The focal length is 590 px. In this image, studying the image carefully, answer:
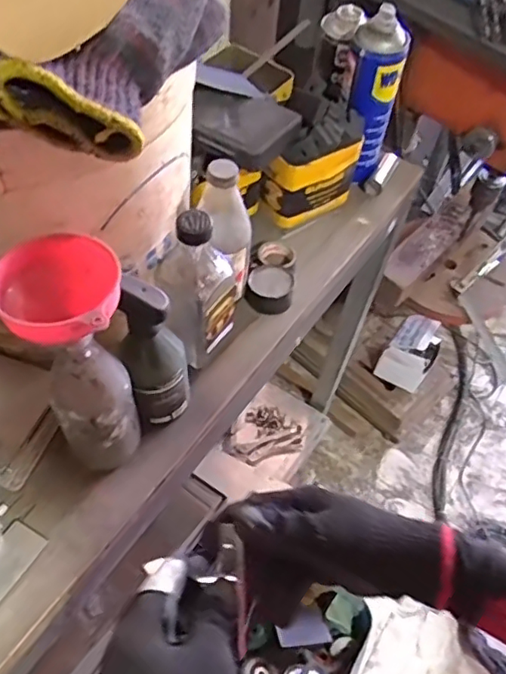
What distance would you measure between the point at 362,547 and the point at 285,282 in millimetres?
318

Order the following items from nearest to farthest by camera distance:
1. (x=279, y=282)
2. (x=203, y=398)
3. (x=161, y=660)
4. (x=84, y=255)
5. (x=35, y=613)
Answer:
(x=161, y=660)
(x=84, y=255)
(x=35, y=613)
(x=203, y=398)
(x=279, y=282)

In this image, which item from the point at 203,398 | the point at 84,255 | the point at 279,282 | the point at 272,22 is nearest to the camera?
the point at 84,255

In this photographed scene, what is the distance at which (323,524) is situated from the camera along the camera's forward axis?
0.426 metres

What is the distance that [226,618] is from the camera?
1.314ft

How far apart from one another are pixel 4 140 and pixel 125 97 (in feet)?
0.309

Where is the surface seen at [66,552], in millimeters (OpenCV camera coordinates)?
(-159, 184, 489)

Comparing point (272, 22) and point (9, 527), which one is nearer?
point (9, 527)

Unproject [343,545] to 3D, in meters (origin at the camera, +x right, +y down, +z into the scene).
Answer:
(0.066, 0.152, 0.423)

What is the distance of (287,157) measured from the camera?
0.700 m

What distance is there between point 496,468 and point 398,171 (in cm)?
127.7

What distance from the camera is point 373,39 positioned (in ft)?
2.250

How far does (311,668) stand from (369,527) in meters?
1.005

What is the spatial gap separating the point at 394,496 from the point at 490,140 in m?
0.982

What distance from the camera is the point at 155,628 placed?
373 mm

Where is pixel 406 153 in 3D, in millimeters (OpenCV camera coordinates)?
(339, -404, 1357)

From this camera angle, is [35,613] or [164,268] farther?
[164,268]

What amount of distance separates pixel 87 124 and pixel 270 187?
17.77 inches

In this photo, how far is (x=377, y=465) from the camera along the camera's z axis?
5.799ft

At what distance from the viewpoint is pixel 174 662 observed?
0.362m

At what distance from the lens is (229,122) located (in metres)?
0.661

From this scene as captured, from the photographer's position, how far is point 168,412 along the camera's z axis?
0.557 m

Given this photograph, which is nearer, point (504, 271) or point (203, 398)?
point (203, 398)
